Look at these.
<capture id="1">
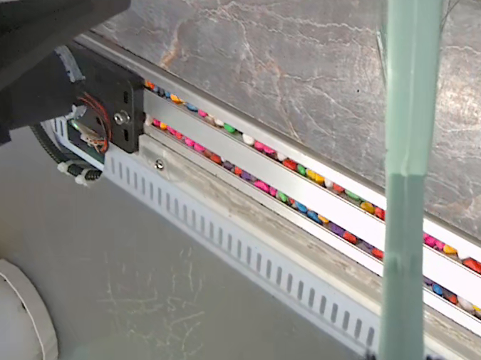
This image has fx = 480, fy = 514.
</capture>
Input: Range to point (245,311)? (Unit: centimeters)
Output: 45.6 centimeters.
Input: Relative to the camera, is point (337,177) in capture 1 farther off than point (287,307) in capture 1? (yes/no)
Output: no
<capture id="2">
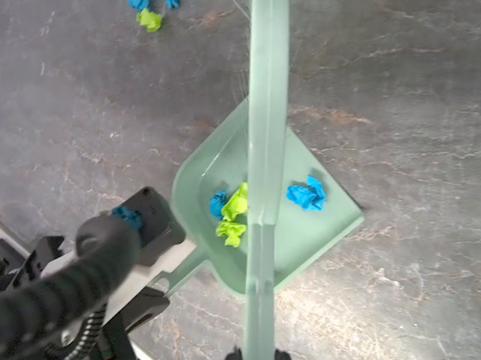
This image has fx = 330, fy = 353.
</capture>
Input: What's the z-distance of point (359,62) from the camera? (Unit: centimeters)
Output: Roughly 26.6 centimeters from the viewpoint.
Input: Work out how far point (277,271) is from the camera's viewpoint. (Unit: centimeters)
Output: Its depth is about 29.9 centimeters.
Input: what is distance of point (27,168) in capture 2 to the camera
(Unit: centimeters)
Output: Looks like 48.6 centimeters.
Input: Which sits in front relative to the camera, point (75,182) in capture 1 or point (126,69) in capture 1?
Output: Point (126,69) in capture 1.
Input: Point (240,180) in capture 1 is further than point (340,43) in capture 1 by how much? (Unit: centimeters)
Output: It's 11.9 centimeters deeper.
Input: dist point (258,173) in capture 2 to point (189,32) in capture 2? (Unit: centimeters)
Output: Just about 30.0 centimeters.
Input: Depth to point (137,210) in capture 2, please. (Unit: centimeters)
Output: Depth: 18.9 centimeters.
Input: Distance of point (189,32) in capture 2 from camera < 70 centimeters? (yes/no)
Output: yes
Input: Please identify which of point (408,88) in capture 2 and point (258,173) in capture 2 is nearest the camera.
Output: The nearer one is point (258,173) in capture 2.
